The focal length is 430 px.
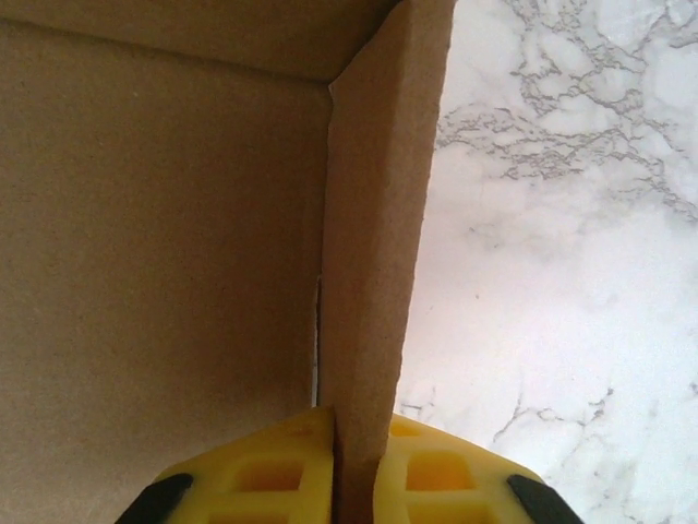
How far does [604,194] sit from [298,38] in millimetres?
137

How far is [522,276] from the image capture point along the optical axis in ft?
0.497

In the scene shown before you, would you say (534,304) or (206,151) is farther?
(534,304)

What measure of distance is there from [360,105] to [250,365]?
0.068m

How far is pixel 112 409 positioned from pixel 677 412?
9.58 inches

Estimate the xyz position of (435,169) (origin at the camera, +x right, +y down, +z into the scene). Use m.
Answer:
(0.027, -0.029, 0.131)

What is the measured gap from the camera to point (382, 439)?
6.9 centimetres

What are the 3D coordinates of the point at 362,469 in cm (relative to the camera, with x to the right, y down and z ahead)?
(0.2, 3.3, 6.9)

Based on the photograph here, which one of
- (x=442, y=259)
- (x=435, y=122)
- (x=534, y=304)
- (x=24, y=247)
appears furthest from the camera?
(x=534, y=304)

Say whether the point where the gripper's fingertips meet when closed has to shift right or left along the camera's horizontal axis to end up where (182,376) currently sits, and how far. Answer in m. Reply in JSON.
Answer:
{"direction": "left", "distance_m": 0.041}

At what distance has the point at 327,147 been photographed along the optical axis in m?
0.110

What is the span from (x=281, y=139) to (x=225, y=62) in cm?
2.1

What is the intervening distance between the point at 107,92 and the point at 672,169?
0.700ft

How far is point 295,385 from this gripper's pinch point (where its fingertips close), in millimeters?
27

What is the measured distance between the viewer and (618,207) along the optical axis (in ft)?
0.561

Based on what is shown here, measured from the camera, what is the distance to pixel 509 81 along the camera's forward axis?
0.458 feet

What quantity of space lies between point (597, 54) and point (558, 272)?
81 millimetres

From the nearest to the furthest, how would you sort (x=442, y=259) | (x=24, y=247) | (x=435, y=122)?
(x=435, y=122) < (x=24, y=247) < (x=442, y=259)

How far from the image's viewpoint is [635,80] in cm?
16.8

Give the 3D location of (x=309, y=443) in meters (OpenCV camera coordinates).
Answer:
(-0.007, 0.031, 0.074)

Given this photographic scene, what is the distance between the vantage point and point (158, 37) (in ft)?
0.291

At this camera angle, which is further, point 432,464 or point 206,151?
point 206,151

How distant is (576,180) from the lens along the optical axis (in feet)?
0.520

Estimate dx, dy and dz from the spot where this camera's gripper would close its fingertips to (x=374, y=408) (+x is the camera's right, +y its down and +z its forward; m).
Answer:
(0.003, -0.013, -0.026)

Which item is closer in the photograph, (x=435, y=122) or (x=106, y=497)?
(x=435, y=122)

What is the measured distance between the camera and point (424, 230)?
0.131 metres

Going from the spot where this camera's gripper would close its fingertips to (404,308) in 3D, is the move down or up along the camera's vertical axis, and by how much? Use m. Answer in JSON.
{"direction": "up", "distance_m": 0.030}
